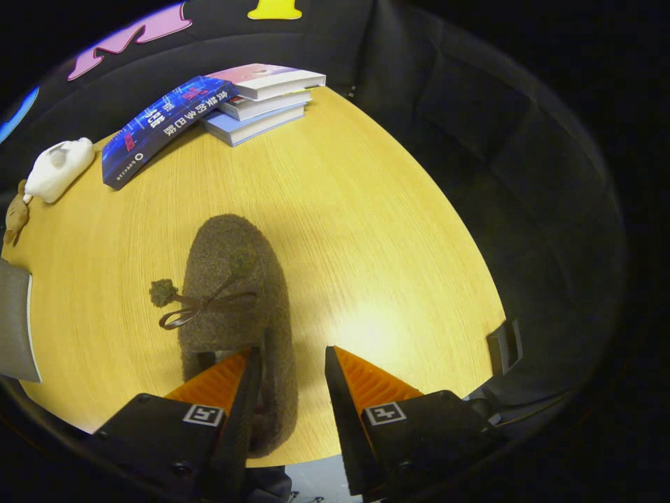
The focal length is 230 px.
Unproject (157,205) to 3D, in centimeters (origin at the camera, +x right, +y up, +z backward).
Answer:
(-23.2, 7.6, -23.2)

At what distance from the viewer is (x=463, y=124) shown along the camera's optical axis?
0.41m

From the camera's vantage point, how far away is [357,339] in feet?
0.68

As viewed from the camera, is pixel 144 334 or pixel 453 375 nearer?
pixel 144 334

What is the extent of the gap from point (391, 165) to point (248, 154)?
209 mm

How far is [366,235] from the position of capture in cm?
25.0

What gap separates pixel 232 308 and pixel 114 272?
0.22 m

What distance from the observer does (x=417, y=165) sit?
12.47 inches

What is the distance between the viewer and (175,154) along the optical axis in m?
0.28

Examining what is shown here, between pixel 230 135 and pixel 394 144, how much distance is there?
259mm

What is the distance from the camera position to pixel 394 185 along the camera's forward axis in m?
0.29

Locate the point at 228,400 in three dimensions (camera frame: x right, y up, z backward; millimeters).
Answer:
(-42, -74, -70)

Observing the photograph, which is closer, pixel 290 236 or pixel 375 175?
pixel 290 236

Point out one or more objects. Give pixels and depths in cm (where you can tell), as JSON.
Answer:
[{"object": "small brown toy", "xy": [15, 216]}, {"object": "thin brown lace", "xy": [197, 307]}, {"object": "brown fuzzy shoe", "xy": [232, 279]}, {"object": "blue book", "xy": [161, 129], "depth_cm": 22.4}, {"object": "pom-pom", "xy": [162, 292]}]

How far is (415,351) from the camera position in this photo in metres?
0.21

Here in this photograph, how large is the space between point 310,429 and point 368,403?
163 mm

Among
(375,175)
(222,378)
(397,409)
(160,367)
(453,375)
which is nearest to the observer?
(397,409)

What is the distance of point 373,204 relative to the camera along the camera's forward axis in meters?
0.27
